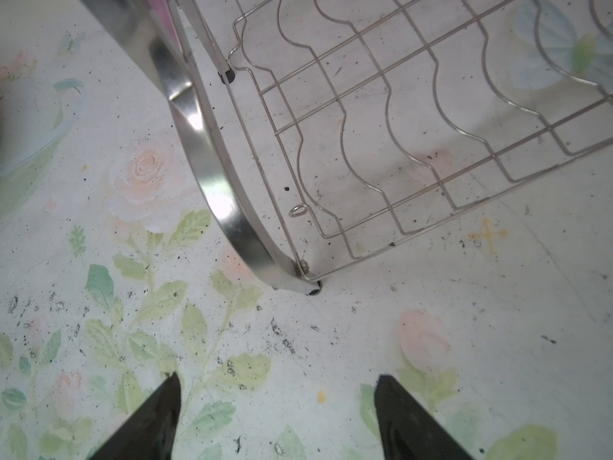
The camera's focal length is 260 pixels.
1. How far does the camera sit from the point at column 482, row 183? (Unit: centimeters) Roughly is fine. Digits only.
22
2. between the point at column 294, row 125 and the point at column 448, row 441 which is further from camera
point at column 294, row 125
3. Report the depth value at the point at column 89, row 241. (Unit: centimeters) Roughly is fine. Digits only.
26
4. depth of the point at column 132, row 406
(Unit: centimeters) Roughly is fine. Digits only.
22
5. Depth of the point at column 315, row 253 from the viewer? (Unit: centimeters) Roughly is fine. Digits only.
23
